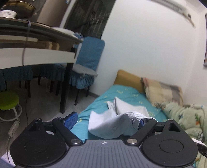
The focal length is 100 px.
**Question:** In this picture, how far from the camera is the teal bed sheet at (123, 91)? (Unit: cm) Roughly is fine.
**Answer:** 100cm.

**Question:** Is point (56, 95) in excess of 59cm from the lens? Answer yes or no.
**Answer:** Yes.

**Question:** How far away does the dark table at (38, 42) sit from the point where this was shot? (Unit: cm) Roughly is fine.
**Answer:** 43cm.

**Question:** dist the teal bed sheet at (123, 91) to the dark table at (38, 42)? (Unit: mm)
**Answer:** 879mm.

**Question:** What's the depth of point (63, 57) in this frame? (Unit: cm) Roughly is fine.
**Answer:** 64cm.

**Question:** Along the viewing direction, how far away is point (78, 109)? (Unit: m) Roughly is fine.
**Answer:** 1.19m.

